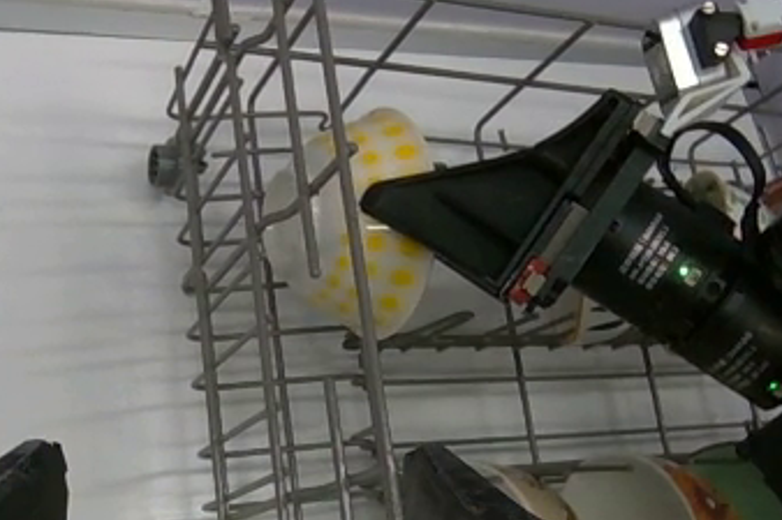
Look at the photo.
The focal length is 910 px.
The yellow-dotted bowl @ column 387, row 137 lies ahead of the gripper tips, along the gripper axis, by 0.273 meters.
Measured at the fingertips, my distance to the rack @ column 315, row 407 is 0.404 meters.
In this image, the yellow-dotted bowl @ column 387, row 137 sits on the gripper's right.
